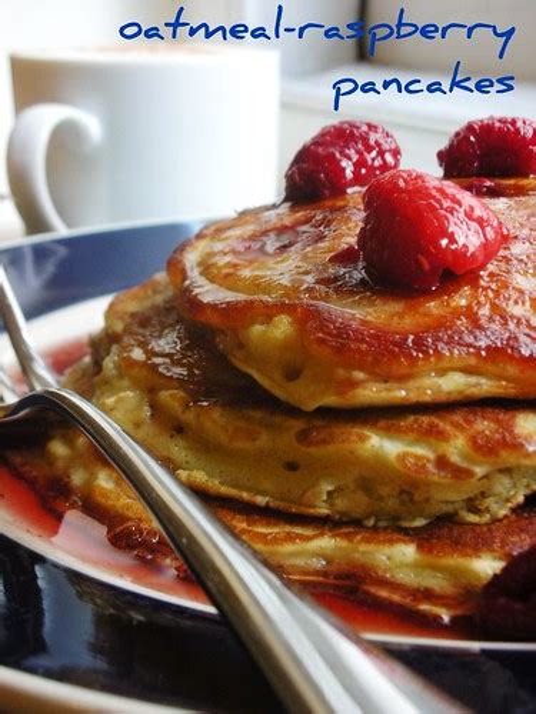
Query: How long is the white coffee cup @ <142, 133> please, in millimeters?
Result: 113 millimeters
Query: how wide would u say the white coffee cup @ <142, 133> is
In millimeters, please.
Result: 70 millimeters
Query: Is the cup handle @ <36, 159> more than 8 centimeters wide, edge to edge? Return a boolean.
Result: False
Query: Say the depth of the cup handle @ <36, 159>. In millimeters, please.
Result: 588 millimeters
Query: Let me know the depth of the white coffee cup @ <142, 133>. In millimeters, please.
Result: 596 millimeters
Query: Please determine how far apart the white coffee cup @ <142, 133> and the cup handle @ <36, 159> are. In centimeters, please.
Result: 4 centimeters
